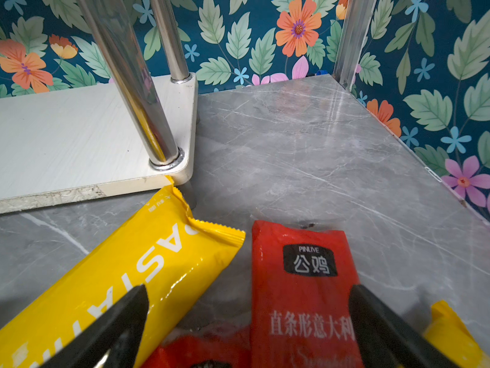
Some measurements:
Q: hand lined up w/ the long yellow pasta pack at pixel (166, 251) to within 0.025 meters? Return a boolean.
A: false
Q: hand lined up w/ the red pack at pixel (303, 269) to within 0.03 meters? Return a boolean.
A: false
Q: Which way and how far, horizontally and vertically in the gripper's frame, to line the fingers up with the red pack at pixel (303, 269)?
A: right by 4.3 centimeters / down by 3.5 centimeters
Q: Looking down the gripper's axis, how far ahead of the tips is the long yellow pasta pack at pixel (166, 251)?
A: approximately 3.1 centimeters
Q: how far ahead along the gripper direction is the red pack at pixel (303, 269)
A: approximately 4.3 centimeters
